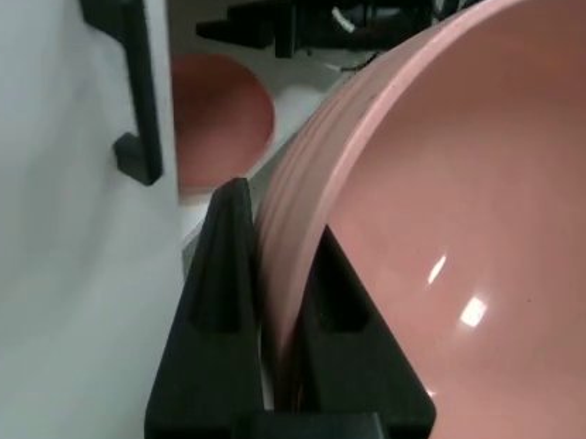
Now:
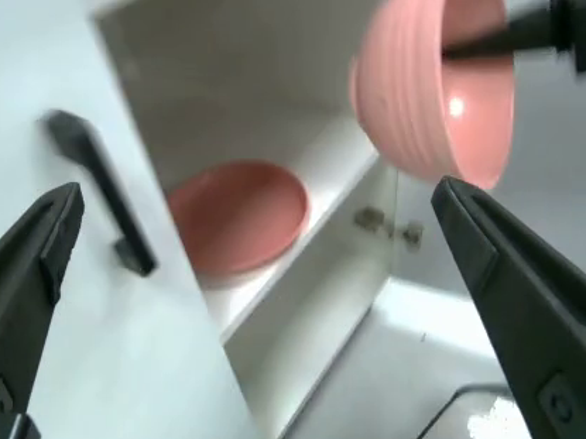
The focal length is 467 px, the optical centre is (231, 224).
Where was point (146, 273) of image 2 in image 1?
[151, 181]
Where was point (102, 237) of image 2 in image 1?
[111, 133]
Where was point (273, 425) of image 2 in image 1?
hidden
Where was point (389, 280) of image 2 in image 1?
hidden
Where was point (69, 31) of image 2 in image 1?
out of view
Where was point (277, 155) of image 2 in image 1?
[241, 61]
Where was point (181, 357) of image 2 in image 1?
[150, 270]
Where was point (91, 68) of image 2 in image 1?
out of view
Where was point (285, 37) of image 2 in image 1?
out of view
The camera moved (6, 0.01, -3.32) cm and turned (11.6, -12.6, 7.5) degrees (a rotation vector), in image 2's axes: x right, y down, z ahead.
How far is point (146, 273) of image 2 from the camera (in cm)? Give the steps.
Same point in image 1: (151, 181)
Lens distortion: small
With the camera's turn undone = (151, 181) rotated by (-11.6, 12.6, -7.5) degrees = (256, 280)
Parallax in x = 256 - 146 = 110 px
Pixels from centre = 256 - 231 = 25 px
Depth = (focal length · move right - pixels from centre · move ahead) / parallax = (467 · 6 - 25 · (-3.32)) / 110 = (2802 - (-83)) / 110 = 2885 / 110 = 26.2 cm
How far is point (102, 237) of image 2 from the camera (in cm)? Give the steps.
Same point in image 1: (111, 133)
Lens distortion: small
With the camera's turn undone = (111, 133) rotated by (-11.6, 12.6, -7.5) degrees = (213, 239)
Parallax in x = 213 - 102 = 111 px
Pixels from centre = 213 - 231 = -18 px
Depth = (focal length · move right - pixels from centre · move ahead) / parallax = (467 · 6 - (-18) · (-3.32)) / 111 = (2802 - 59.76) / 111 = 2742.24 / 111 = 24.7 cm
